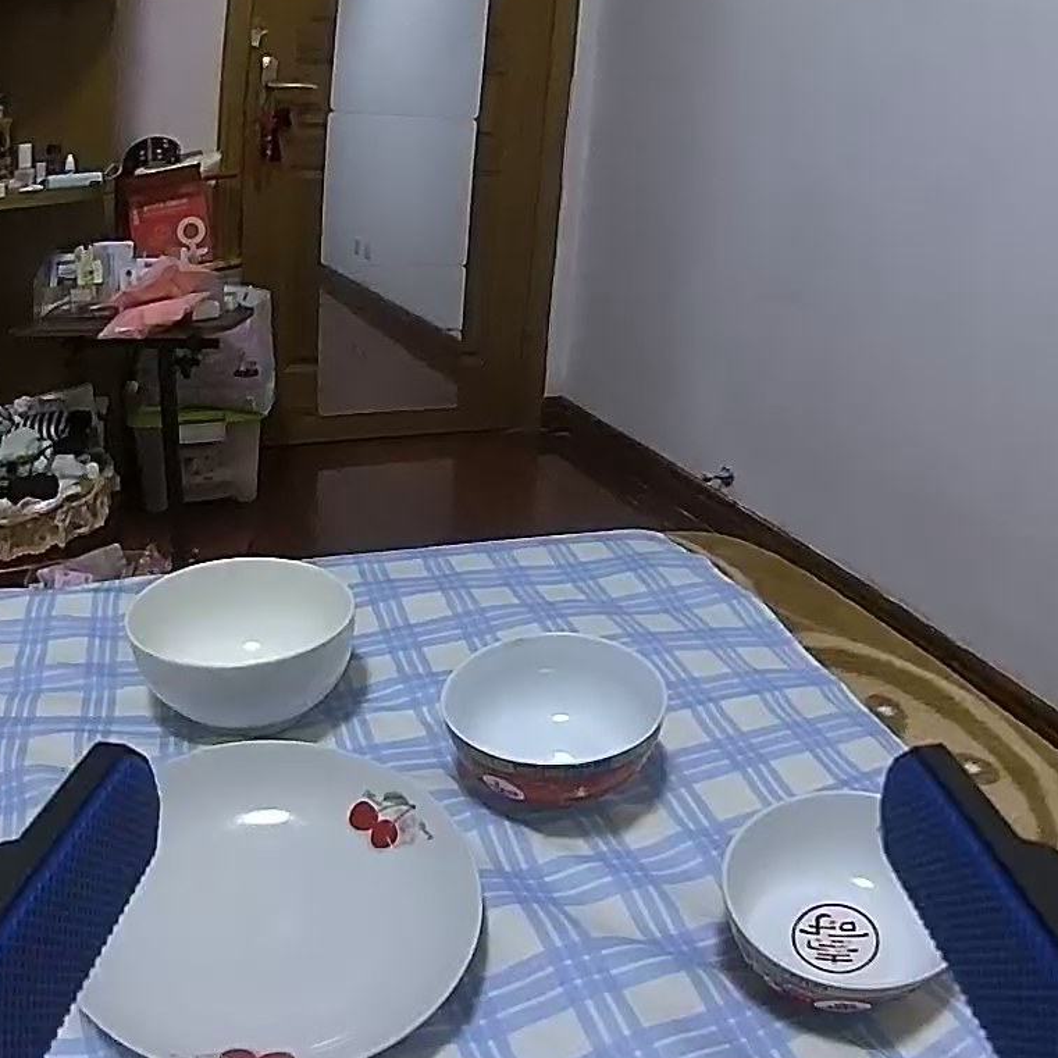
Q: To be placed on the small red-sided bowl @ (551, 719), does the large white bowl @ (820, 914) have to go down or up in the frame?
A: Up.
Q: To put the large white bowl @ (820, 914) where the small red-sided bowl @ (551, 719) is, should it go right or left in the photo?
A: Left.
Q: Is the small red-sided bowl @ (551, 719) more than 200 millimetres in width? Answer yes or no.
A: No.
